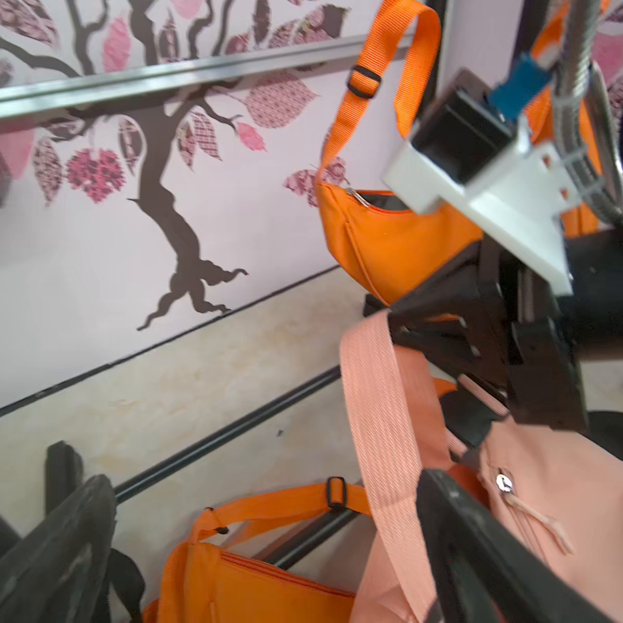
Relative to the gripper, how far over to the left or right is the orange bag @ x=244, y=588, in inches?
left: 0.6
Relative to the gripper, how far over to the left or right is the pink strap @ x=386, y=431, in inches?
right: 3.0
How much farther forward along the tool axis is the pink strap @ x=386, y=431 than the fingertips, in inches? Digits only.
3.7
Robot self-check: advance 2 in in gripper direction; still short of the orange bag @ x=244, y=588? Return a boolean.
True
